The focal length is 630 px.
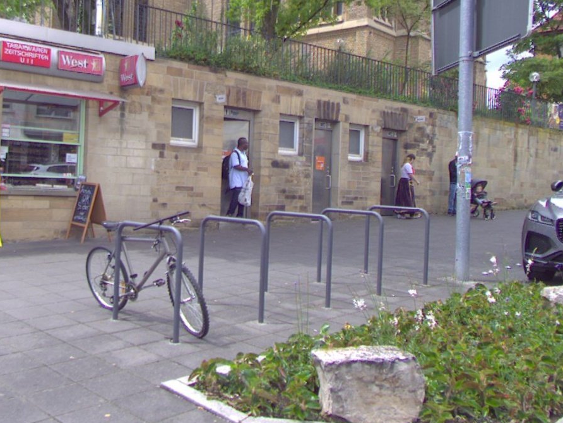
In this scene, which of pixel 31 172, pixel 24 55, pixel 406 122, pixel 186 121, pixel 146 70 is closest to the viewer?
pixel 24 55

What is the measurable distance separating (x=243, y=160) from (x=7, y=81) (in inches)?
214

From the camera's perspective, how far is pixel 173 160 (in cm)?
1194

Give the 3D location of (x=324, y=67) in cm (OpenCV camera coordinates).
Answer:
(107, -351, 1614)

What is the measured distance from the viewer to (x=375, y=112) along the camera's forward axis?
53.6 ft

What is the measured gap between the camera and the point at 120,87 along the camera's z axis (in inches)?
433

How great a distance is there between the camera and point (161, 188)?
1181 centimetres

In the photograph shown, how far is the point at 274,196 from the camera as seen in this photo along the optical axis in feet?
45.9

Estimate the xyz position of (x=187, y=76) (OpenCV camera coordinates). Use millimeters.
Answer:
(-1831, -2542, 12086)

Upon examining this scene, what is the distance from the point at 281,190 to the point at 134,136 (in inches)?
157

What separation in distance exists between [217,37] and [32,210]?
500 centimetres

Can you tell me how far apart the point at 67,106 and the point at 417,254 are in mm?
6881

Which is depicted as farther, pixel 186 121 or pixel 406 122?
pixel 406 122

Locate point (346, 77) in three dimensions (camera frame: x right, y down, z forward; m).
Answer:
(1.64, -3.33, 16.51)

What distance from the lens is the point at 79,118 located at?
10.8 metres

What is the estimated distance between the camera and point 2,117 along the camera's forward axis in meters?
10.9

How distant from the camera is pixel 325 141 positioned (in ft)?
50.5

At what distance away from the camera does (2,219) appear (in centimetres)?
958

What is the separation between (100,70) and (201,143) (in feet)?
8.77

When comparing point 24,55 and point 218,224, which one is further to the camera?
point 218,224

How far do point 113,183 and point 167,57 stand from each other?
2618mm

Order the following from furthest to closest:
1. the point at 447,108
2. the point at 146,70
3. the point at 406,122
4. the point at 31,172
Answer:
1. the point at 447,108
2. the point at 406,122
3. the point at 31,172
4. the point at 146,70

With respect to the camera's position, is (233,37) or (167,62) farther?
(233,37)
